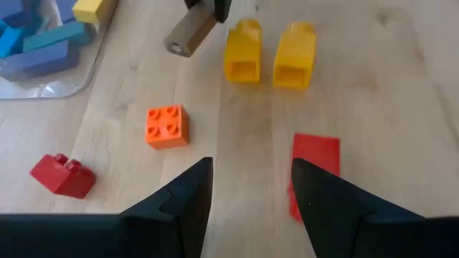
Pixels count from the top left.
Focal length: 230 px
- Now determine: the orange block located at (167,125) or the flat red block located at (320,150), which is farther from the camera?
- the orange block
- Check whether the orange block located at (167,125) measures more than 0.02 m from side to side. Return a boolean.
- true
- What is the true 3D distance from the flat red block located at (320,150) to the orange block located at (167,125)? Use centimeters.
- approx. 12 cm
